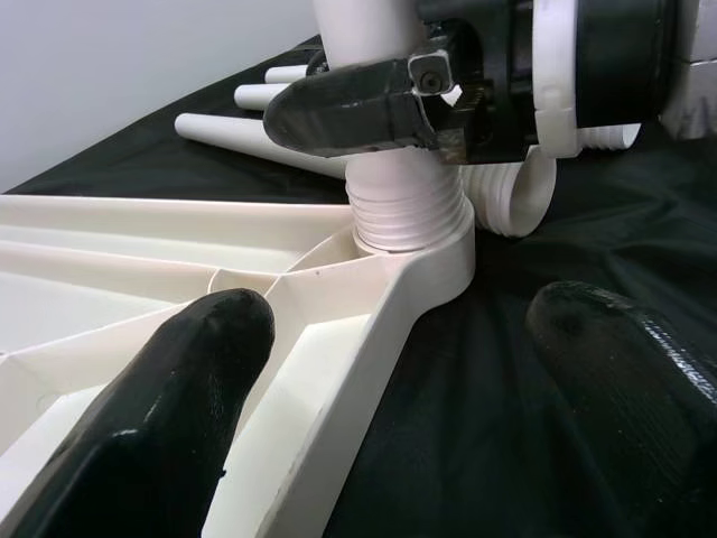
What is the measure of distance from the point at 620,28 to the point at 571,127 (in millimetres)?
25

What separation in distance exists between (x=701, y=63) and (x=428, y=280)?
0.12 meters

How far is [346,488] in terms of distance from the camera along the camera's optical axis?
149mm

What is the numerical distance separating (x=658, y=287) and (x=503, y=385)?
0.08 m

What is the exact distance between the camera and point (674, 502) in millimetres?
63

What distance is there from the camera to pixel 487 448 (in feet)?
0.49

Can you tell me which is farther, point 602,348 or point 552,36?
point 552,36

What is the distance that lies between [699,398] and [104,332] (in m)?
0.19

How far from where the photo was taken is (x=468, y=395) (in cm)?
16.8

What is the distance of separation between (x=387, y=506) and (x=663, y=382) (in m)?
0.10

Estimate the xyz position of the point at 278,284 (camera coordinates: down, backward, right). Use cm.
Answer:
(0.6, -17.7, -3.2)

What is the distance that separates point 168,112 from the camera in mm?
584

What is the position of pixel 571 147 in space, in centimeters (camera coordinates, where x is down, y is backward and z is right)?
(-3.4, -12.8, 5.9)

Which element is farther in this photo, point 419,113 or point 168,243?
point 168,243

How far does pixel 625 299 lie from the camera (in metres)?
0.08

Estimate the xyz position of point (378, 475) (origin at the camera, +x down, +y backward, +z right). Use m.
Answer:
(0.069, -0.151, 0.005)

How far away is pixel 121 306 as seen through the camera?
0.25 meters

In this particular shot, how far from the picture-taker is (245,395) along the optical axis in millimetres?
89

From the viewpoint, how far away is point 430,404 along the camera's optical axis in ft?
0.56

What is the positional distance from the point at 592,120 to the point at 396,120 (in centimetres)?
5.3

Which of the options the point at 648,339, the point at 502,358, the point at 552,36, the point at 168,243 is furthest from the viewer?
the point at 168,243

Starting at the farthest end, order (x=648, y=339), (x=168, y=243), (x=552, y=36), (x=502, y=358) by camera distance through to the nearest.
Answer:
(x=168, y=243), (x=502, y=358), (x=552, y=36), (x=648, y=339)

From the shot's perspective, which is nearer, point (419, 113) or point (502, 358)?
point (419, 113)
